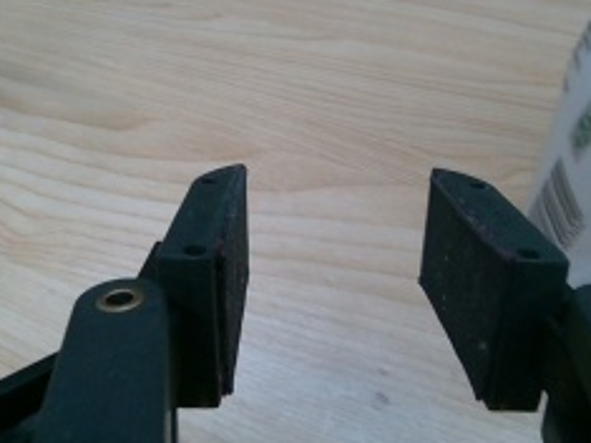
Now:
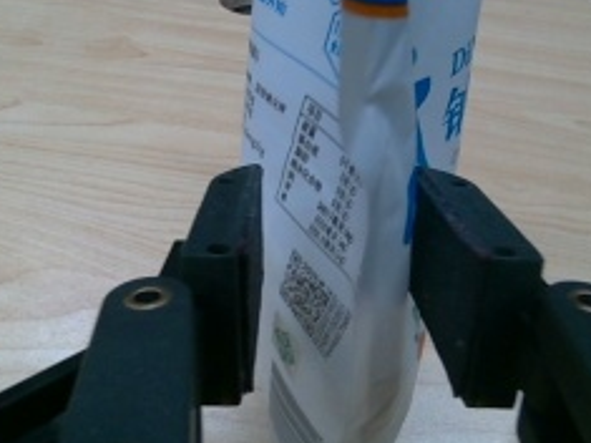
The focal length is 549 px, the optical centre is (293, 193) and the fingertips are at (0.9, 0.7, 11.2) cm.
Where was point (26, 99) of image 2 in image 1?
[226, 13]
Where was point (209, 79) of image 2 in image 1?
[400, 9]
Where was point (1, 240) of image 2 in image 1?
[227, 124]
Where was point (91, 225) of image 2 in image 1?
[311, 119]
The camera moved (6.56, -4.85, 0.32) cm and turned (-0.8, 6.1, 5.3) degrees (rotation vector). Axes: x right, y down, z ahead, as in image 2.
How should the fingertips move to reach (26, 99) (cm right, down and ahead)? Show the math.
Same point in image 1: (226, 13)
Lens distortion: small
Corrected for the turn = (226, 13) rotated by (0.8, -6.1, -5.3) degrees = (148, 11)
Parallax in x = 148 - 26 = 122 px
Pixels from centre = 148 - 293 = -145 px
Depth = (focal length × move right - pixels from centre × move ahead) / parallax = (549 × 6.56 - (-145) × 0.32) / 122 = (3601.44 - (-46.4)) / 122 = 3647.84 / 122 = 29.9 cm
Right of the camera = (x - centre x) × depth / focal length = (26 - 293) × 29.9 / 549 = -14.5 cm
Down from the camera = (y - centre y) × depth / focal length = (99 - 193) × 29.9 / 549 = -5.1 cm
From the fingertips = (right, down, depth) - fingertips = (-14.5, -5.1, 29.9) - (0.9, 0.7, 11.2) = (-15.4, -5.8, 18.7) cm
Between the fingers? no
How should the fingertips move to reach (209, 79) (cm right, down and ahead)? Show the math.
Same point in image 1: (400, 9)
Lens distortion: small
Corrected for the turn = (400, 9) rotated by (0.8, -6.1, -5.3) degrees = (323, -3)
Parallax in x = 323 - 209 = 114 px
Pixels from centre = 323 - 293 = 30 px
Depth = (focal length × move right - pixels from centre × move ahead) / parallax = (549 × 6.56 - 30 × 0.32) / 114 = (3601.44 - 9.6) / 114 = 3591.84 / 114 = 31.5 cm
Right of the camera = (x - centre x) × depth / focal length = (209 - 293) × 31.5 / 549 = -4.8 cm
Down from the camera = (y - centre y) × depth / focal length = (79 - 193) × 31.5 / 549 = -6.5 cm
From the fingertips = (right, down, depth) - fingertips = (-4.8, -6.5, 31.5) - (0.9, 0.7, 11.2) = (-5.7, -7.2, 20.3) cm
Between the fingers? no
